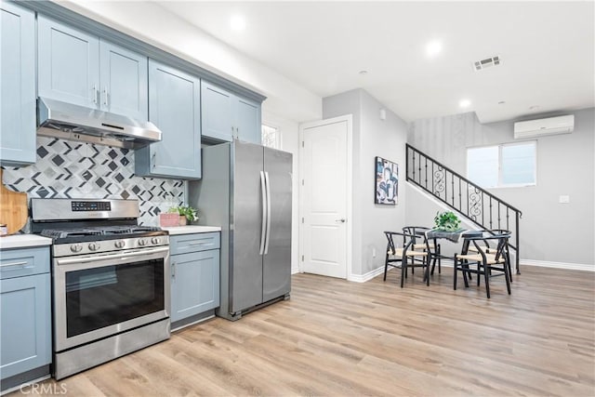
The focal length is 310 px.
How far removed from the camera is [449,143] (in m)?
6.98

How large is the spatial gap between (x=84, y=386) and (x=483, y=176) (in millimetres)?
7215

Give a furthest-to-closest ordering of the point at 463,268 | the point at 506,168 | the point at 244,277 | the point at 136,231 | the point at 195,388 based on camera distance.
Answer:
the point at 506,168 > the point at 463,268 > the point at 244,277 > the point at 136,231 > the point at 195,388

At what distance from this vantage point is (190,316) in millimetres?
2873

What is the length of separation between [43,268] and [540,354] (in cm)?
355

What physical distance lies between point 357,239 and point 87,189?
11.3ft

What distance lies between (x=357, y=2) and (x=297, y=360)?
9.77ft

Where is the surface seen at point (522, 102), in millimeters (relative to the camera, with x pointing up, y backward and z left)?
(1611, -5250, -3793)

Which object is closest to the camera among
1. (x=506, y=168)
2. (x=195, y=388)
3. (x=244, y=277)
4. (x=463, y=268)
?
(x=195, y=388)

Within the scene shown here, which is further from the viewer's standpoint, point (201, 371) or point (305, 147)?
point (305, 147)

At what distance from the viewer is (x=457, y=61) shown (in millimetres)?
3828

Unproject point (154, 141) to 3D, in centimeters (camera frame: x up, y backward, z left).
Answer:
(51, -282, 129)

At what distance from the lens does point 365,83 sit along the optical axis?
4.50 m

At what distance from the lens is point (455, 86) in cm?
458

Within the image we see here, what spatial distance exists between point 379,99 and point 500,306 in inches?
135

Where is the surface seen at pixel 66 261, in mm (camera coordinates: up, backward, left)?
(-413, -2039, 1509)

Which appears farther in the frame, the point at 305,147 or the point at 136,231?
the point at 305,147

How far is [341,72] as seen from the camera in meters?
4.16

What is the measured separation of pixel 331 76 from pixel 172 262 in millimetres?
3120

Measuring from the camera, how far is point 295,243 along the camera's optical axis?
17.0 ft

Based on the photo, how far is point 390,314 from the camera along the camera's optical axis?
10.6ft

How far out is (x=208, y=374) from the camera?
2084mm

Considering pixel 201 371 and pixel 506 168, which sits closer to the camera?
pixel 201 371
